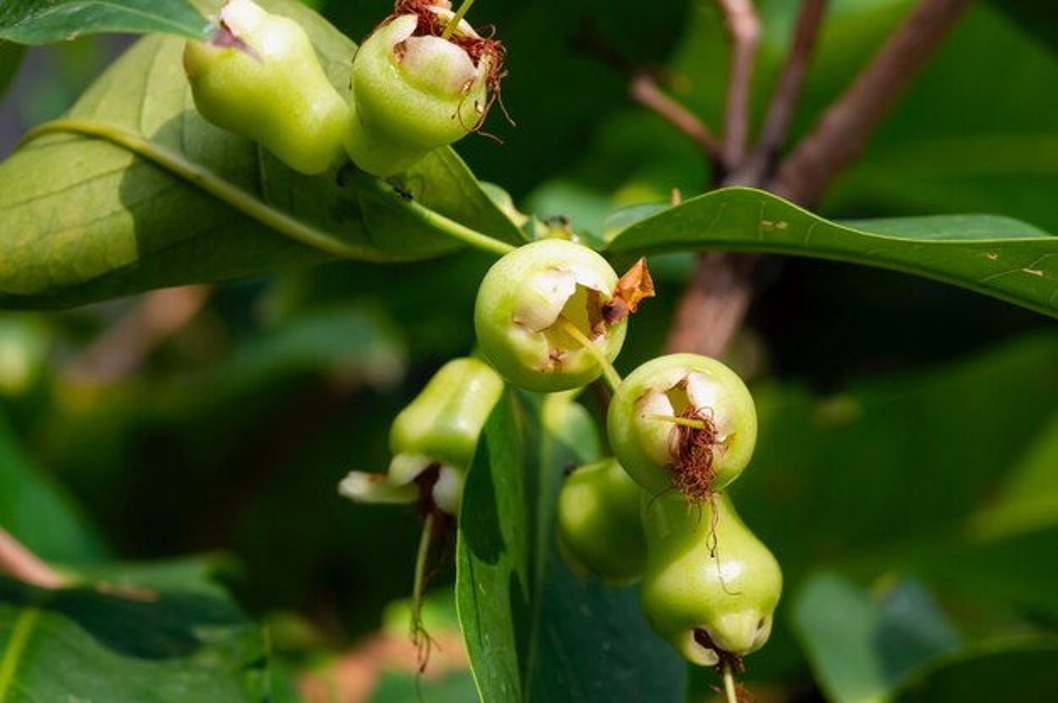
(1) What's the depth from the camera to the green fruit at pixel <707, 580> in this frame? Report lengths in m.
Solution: 0.378 meters
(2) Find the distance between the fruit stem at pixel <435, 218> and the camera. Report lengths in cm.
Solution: 40.1 centimeters
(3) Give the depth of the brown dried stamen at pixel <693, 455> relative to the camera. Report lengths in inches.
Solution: 14.2 inches
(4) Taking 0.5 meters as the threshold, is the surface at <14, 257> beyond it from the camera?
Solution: No
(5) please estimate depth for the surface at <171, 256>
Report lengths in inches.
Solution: 16.1 inches
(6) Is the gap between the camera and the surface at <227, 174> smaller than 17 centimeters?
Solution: No
